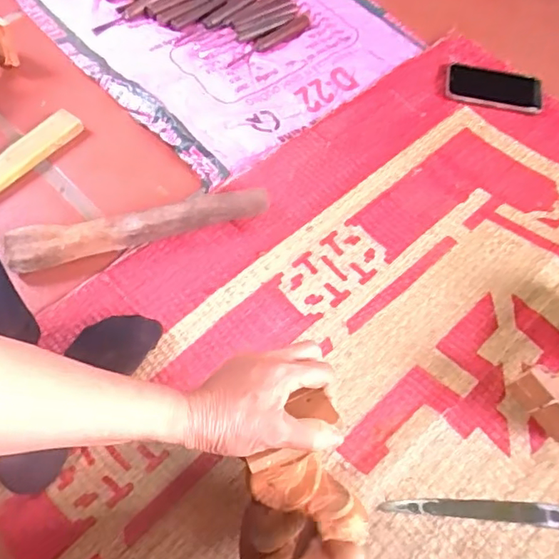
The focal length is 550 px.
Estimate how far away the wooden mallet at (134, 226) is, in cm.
70.6
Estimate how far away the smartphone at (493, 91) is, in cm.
84.0
